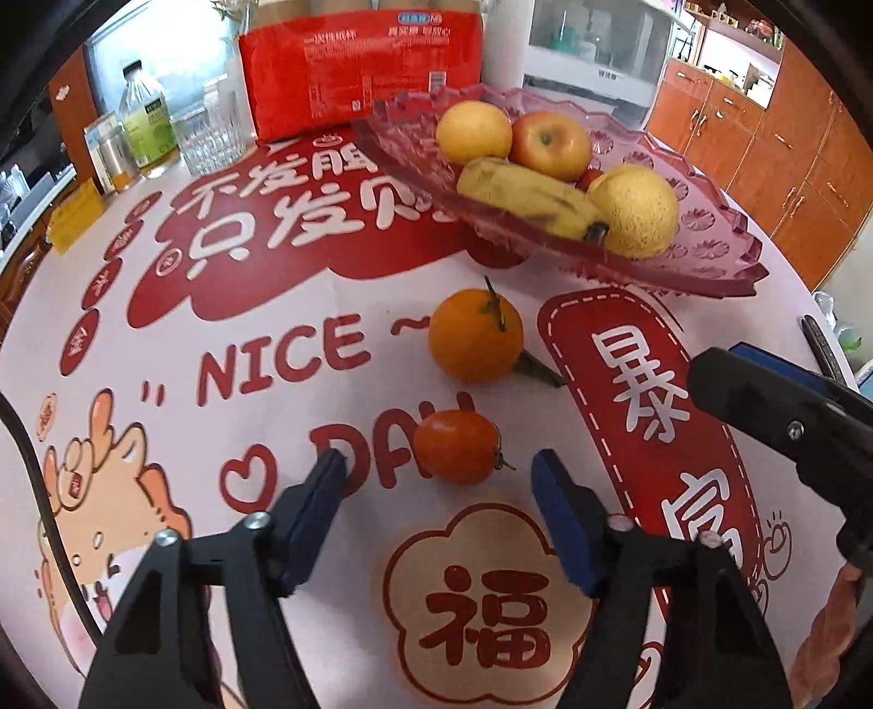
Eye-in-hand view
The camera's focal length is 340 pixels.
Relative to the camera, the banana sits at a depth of 4.6 inches.
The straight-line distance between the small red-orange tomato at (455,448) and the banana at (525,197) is 3.9 inches.
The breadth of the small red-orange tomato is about 1.2 inches.
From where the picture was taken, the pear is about 5.9 inches away.
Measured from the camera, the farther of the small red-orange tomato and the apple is the apple.
